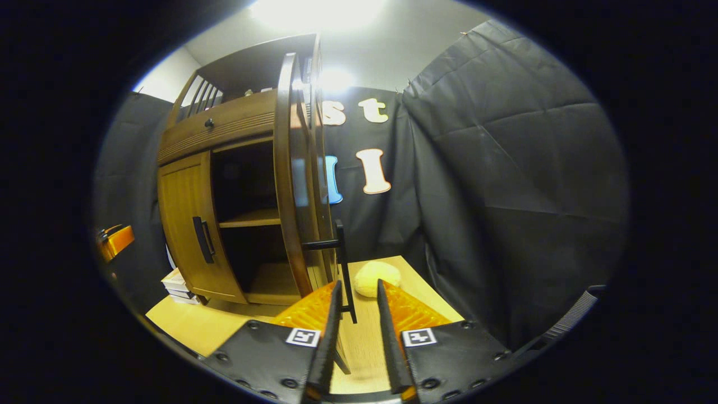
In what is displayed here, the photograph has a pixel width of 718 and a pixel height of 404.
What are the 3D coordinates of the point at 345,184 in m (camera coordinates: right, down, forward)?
(-0.102, -0.165, 1.190)

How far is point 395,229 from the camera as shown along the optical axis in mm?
1247

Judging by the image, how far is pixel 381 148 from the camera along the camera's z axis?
123.2 cm

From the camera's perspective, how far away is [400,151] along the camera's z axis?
124.3 centimetres

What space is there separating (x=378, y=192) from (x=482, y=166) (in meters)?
0.74

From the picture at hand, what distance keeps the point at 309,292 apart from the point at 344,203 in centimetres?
108.2

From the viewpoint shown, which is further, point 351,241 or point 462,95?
point 351,241

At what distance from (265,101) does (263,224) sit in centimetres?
34.9

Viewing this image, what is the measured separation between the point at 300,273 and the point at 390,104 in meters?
1.56

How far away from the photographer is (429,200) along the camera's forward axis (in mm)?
1035

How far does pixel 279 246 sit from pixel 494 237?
94.6cm

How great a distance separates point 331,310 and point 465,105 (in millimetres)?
889

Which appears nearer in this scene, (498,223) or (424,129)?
(498,223)

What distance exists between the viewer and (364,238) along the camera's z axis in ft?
4.08

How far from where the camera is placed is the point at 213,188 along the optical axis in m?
0.36

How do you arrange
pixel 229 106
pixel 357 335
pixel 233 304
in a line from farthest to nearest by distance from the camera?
pixel 233 304, pixel 357 335, pixel 229 106

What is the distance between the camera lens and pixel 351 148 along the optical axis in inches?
46.97

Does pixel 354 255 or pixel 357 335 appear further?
pixel 354 255

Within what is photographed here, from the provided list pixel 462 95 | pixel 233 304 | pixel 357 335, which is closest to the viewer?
pixel 357 335

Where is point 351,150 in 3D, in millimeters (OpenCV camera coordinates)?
(-63, -433, 1192)

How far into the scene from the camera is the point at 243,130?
33.3 centimetres

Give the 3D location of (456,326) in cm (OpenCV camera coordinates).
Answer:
(4.8, 6.8, 6.1)

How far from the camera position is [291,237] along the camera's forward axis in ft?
0.39
